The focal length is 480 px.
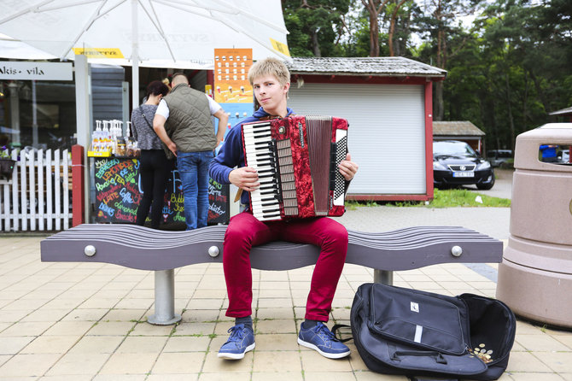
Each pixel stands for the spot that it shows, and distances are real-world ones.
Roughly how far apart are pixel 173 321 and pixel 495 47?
3282 cm

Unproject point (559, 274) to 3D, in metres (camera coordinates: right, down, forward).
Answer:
(1.78, 0.55, 3.11)

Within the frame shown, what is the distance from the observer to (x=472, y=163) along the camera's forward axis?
47.0 ft

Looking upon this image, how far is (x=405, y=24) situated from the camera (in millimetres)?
29266

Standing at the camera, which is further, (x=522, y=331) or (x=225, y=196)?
(x=225, y=196)

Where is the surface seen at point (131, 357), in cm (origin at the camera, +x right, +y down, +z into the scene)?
(-87, 94, 270)

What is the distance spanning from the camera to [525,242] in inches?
131

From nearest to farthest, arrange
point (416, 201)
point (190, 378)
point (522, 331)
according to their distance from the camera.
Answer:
point (190, 378) → point (522, 331) → point (416, 201)

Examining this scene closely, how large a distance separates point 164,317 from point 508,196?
469 inches

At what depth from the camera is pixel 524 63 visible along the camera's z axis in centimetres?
2708

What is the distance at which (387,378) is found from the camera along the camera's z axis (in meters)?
2.48

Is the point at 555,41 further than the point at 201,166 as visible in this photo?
Yes

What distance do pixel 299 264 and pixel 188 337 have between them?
853 mm

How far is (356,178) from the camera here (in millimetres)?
11367

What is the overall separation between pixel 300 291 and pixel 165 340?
143 centimetres

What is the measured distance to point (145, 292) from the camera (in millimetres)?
4004

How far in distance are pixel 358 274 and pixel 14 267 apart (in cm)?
346

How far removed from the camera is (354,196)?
36.6 ft

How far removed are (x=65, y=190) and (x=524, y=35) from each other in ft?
92.0

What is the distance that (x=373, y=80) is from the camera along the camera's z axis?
11.2 metres

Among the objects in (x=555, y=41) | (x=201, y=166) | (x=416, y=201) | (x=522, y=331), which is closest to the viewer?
(x=522, y=331)

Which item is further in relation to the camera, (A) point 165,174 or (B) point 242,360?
(A) point 165,174

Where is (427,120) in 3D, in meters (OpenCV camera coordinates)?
(3.32, -1.64, 11.23)
